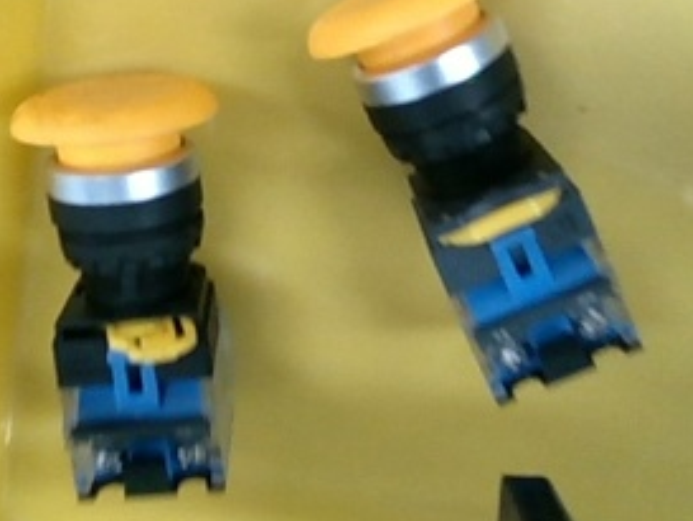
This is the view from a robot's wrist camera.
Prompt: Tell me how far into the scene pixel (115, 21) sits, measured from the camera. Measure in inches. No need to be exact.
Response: about 8 inches

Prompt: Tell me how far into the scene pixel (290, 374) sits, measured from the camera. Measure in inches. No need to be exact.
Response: about 9 inches

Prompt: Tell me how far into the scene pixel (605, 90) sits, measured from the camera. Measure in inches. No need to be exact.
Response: about 8 inches

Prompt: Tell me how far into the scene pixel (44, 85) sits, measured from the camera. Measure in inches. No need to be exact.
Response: about 8 inches

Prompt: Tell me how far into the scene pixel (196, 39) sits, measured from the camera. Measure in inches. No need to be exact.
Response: about 8 inches

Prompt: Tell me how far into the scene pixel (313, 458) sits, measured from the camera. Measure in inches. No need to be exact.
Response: about 9 inches

